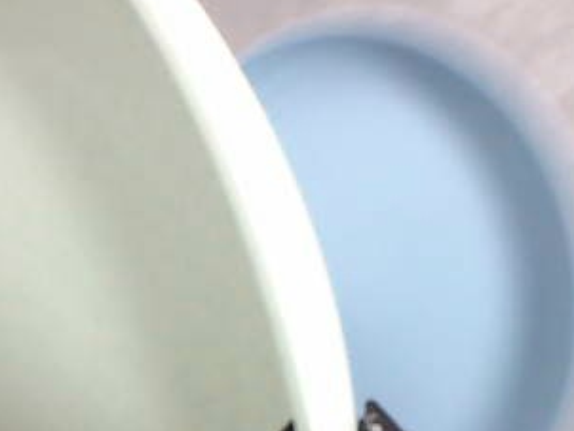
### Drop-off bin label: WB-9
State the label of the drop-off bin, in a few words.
Bin WB-9

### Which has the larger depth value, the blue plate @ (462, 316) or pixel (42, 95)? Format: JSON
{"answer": "blue plate @ (462, 316)"}

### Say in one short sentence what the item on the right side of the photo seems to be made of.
It seems to be made of smooth plastic, though the blur makes it hard to be certain.

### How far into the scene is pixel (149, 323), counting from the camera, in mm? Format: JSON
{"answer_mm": 166}

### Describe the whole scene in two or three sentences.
A pale green dish with a bright rim fills the left side, very close to the camera. Behind it, a round blue dish rests on a blurry greyish surface. Small dark tips, likely the gripper's, show at the bottom edge.

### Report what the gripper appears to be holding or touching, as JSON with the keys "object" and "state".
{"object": "pale green dish", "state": "rim appears to be between the gripper tips"}

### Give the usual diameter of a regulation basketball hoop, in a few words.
18 inches (about 46 cm)

